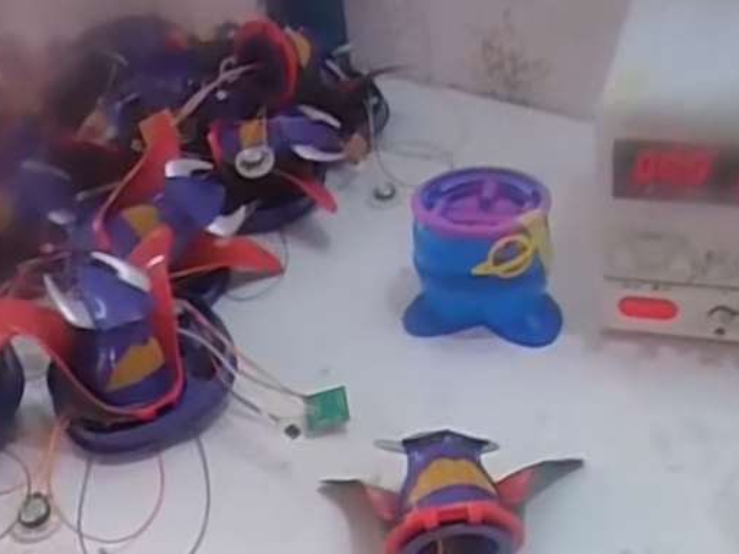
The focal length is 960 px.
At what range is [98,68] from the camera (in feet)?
2.50

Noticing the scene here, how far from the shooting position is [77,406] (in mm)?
534

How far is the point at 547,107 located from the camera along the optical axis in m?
0.84

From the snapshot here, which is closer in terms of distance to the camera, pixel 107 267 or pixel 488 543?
pixel 488 543

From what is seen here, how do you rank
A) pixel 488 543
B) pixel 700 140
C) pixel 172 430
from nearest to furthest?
pixel 488 543
pixel 700 140
pixel 172 430

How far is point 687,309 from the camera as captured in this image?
1.720 feet

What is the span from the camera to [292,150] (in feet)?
2.21

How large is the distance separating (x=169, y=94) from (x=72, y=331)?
0.863 feet

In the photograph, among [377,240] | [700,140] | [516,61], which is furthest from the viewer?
[516,61]

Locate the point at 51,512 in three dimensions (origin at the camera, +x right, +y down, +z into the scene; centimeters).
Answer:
(-16.4, 12.2, 50.1)

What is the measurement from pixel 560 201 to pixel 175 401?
0.37 m

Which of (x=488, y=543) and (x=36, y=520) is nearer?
(x=488, y=543)

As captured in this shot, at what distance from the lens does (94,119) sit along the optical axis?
72.5cm

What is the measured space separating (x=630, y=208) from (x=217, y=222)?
259mm

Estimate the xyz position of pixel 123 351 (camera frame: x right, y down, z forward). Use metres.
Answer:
(-0.130, 0.039, 0.512)

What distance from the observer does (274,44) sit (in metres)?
0.67

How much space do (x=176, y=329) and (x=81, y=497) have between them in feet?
0.35

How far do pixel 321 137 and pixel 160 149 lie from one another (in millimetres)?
117

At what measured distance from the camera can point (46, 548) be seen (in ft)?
1.61

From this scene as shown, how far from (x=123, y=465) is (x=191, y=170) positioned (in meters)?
0.20

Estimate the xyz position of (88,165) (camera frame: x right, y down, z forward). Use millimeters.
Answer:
(-206, -82, 710)

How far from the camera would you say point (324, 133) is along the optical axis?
68.5 centimetres

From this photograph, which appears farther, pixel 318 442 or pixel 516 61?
pixel 516 61
